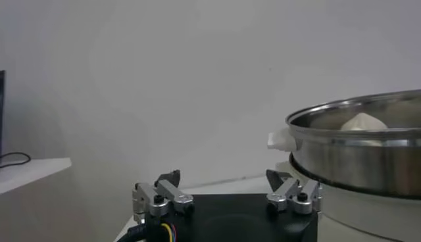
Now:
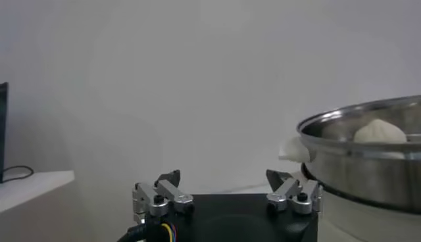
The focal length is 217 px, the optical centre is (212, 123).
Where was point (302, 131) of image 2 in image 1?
[291, 122]
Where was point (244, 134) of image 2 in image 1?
[238, 126]
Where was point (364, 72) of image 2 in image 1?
[356, 69]
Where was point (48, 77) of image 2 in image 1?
[45, 66]
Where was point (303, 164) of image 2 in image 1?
[291, 153]
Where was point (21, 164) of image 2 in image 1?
[18, 150]
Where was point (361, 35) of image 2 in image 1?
[354, 32]
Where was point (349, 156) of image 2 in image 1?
[332, 144]
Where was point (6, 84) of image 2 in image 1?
[3, 72]
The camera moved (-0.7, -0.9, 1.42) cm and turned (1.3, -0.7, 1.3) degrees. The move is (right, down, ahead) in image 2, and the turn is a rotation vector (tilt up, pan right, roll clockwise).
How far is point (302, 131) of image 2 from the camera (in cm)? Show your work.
Same point in image 1: (291, 122)
Lens distortion: small
Corrected for the turn = (291, 122) rotated by (-1.3, 0.7, -1.3) degrees = (294, 125)
Shift in x = 294 - 302 = -8 px, too small to triangulate
Depth ≈ 37.0 cm
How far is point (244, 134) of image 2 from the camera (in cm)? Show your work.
Same point in image 1: (238, 126)
Lens distortion: small
Corrected for the turn = (238, 126) rotated by (-1.3, 0.7, -1.3) degrees = (241, 130)
Shift in y = 130 - 134 = -4 px, too small to triangulate
Depth ≈ 65.8 cm
